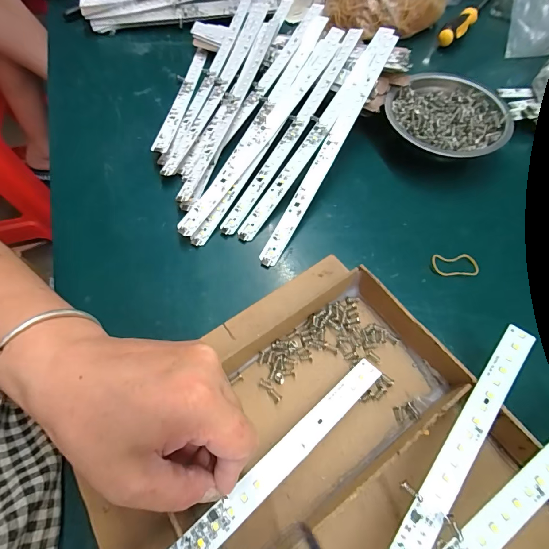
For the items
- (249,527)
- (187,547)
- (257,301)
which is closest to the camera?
(187,547)

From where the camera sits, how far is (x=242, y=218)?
0.32 m

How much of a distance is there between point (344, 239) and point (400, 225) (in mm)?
60

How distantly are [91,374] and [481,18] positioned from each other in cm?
68.6

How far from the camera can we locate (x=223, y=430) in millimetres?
157

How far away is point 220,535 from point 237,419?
73 mm

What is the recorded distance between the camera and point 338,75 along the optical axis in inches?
14.24

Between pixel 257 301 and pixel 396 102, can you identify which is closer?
pixel 257 301

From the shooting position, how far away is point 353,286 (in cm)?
27.7

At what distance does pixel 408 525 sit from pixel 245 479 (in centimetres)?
9.5

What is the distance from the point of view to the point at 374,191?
34.4cm

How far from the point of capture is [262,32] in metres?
0.41

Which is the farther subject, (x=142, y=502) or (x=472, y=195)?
(x=472, y=195)

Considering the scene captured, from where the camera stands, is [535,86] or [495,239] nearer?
[495,239]

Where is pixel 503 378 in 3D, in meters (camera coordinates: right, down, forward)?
(0.151, 0.068, 0.214)

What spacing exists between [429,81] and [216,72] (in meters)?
0.25

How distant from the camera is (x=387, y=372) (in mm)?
250

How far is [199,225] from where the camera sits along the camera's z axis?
1.030ft

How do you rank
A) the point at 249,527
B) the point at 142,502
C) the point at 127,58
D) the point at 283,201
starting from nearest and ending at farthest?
the point at 142,502, the point at 249,527, the point at 283,201, the point at 127,58

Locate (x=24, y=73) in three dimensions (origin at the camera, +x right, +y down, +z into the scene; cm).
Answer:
(-60.2, -48.5, 78.3)

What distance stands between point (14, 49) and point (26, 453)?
2.887 ft

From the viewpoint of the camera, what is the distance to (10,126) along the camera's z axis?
1.04m

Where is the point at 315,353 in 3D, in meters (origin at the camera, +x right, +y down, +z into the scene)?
(0.033, 0.062, 0.258)
